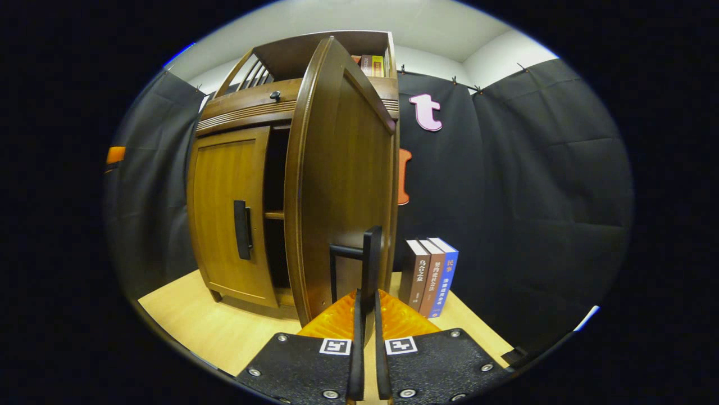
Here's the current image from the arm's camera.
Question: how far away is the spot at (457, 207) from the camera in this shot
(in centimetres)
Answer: 90.6

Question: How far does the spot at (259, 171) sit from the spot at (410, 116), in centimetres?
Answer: 88.5

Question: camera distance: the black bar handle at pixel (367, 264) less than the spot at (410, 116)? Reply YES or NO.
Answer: YES

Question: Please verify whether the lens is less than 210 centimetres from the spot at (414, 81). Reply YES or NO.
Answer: YES

